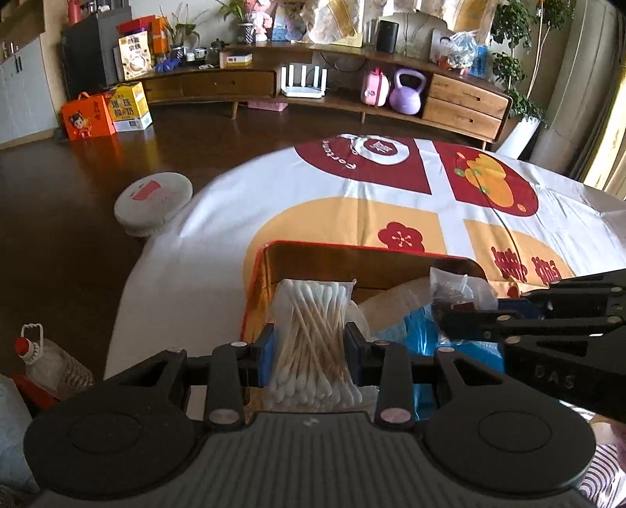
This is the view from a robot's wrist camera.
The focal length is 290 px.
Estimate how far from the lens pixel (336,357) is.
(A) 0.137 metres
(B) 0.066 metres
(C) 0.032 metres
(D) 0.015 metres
A
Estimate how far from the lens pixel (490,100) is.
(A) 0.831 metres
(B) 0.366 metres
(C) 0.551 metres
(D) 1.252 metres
D
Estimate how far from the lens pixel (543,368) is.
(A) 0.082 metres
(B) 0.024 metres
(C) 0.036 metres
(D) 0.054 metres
A
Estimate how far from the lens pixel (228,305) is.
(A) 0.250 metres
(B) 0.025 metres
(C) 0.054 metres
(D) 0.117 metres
A
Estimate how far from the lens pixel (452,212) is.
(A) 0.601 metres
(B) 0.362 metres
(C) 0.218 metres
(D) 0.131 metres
B
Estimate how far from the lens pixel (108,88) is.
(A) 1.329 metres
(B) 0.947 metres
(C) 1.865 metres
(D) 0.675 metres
A
